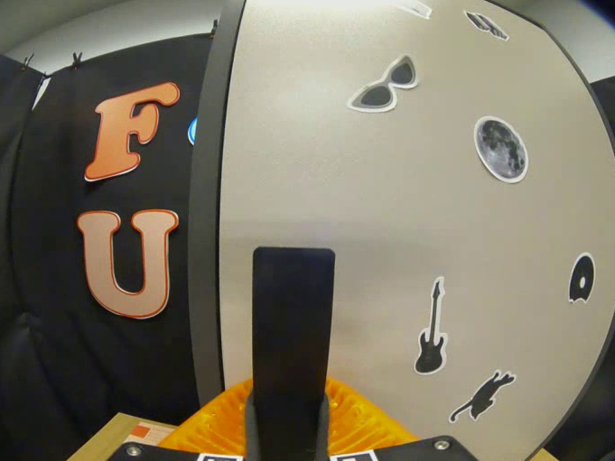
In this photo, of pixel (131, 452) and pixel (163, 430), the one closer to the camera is pixel (131, 452).
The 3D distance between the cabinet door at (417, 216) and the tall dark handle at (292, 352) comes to 100mm.
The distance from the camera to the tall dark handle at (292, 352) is 107mm.
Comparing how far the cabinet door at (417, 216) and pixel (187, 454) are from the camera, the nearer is pixel (187, 454).
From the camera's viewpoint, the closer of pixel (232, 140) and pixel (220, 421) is pixel (220, 421).
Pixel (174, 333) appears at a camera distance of 603mm.
